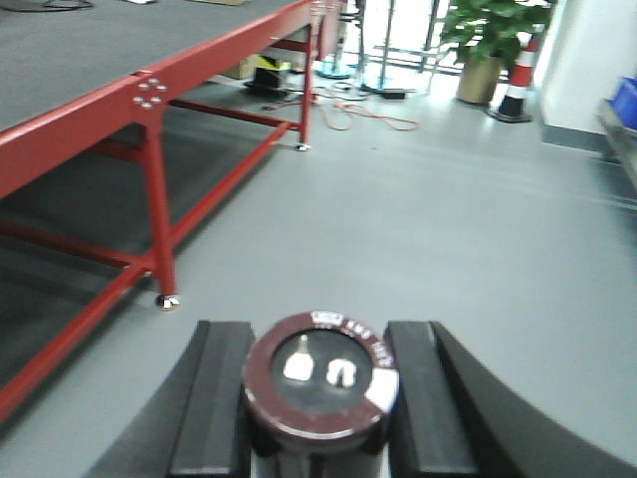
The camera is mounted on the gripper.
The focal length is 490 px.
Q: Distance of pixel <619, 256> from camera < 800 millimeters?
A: no
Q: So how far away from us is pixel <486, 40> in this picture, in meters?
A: about 3.130 meters
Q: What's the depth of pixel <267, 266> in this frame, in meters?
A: about 1.829 meters
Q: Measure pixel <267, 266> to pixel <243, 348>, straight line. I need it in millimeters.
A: about 1734 millimeters
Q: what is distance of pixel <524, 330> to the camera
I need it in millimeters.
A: about 1648 millimeters
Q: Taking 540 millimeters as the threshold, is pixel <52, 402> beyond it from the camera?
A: yes
